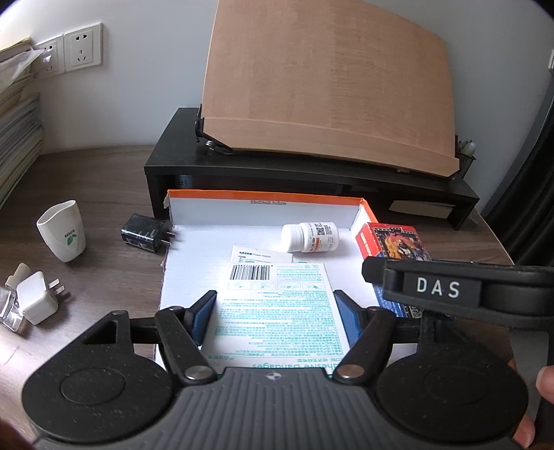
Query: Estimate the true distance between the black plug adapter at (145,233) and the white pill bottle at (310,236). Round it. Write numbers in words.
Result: seventeen centimetres
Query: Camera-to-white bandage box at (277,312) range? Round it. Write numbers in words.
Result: thirteen centimetres
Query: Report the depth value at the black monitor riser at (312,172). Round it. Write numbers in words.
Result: twenty-seven centimetres
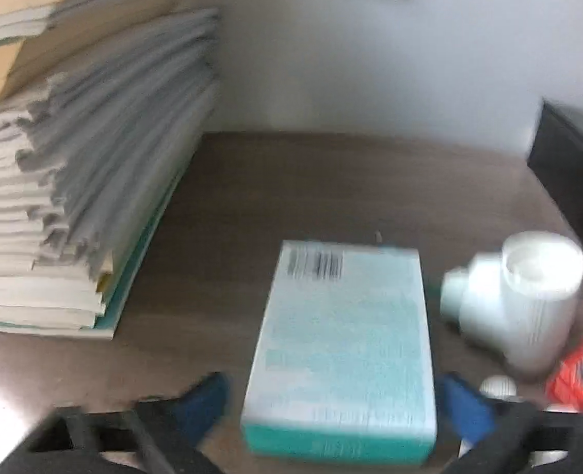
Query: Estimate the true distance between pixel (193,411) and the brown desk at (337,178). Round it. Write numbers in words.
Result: twenty-four centimetres
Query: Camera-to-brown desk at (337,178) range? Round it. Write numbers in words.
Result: thirty-one centimetres
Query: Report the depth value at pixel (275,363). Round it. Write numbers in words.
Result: fourteen centimetres
